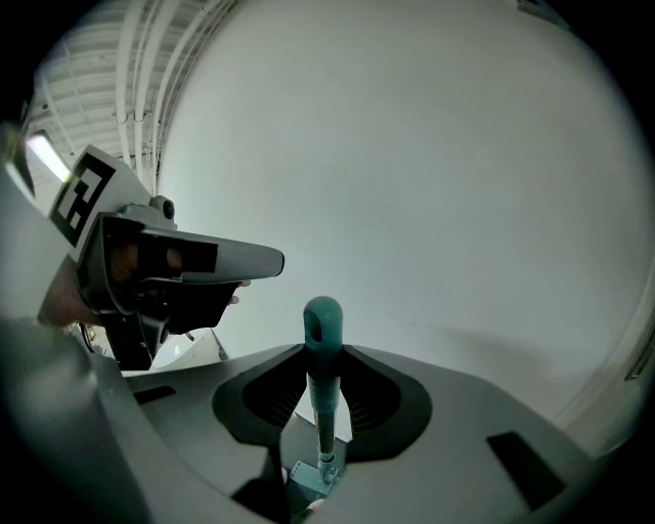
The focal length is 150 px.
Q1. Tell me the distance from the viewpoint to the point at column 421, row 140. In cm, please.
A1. I'd say 13.9 cm.

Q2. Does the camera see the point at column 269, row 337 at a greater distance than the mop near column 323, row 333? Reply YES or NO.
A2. YES

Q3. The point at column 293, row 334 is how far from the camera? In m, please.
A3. The depth is 0.391 m.

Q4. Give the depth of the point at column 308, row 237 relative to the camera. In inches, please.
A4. Around 10.6 in.

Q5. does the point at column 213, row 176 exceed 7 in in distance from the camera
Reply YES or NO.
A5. YES

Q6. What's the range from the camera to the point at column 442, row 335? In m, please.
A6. Roughly 0.190 m.

